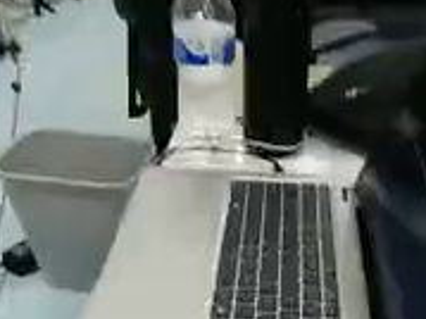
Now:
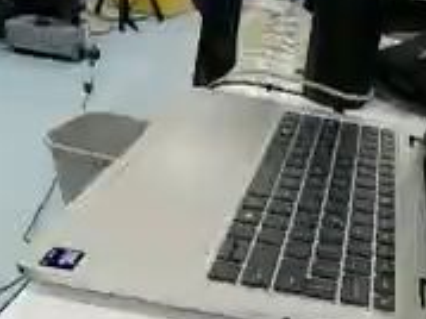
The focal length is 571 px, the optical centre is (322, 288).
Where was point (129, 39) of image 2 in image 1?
[48, 24]
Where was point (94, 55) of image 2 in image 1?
[15, 49]
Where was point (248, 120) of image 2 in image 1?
[204, 200]
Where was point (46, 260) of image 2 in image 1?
out of view
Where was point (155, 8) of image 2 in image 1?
out of view
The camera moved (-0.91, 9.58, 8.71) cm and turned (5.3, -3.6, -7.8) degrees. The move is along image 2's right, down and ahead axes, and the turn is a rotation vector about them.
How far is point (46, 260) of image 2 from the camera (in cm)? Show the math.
In image 1: out of view, so can't triangulate
Depth ≈ 29.7 cm
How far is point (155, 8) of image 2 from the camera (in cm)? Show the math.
In image 1: out of view, so can't triangulate
Depth ≈ 373.9 cm
